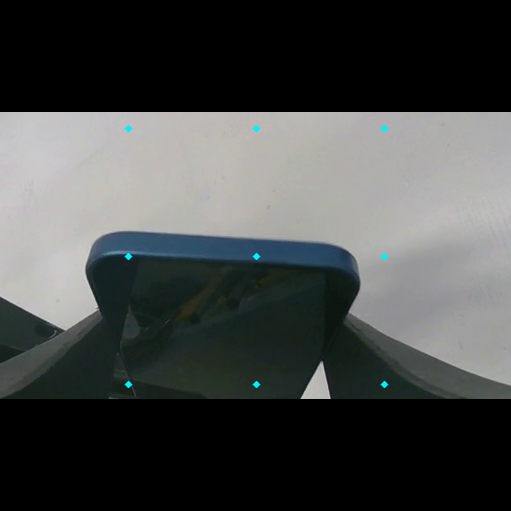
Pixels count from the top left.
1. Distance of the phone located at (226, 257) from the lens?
103 mm
